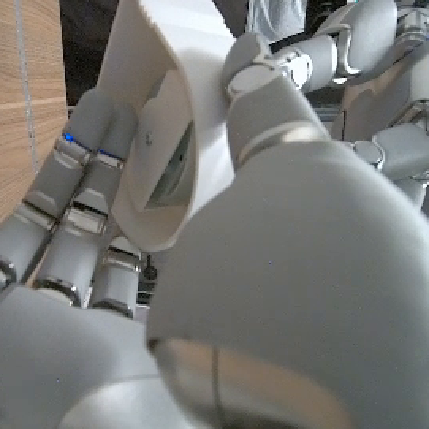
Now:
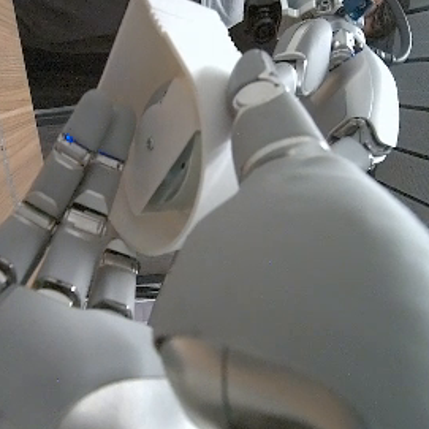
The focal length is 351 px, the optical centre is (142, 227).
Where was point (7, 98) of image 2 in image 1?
[41, 86]
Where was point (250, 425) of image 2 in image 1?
on the gripper
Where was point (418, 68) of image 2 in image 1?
out of view
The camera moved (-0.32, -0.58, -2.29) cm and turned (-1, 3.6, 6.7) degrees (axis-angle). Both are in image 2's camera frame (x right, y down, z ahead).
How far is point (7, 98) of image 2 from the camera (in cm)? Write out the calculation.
In image 1: (41, 86)
Lens distortion: small, but non-square pixels can throw off triangulation
Estimated depth ≈ 69.0 cm
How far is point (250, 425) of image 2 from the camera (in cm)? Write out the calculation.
In image 1: it moves with the camera, so can't triangulate
Estimated depth ≈ 5.3 cm
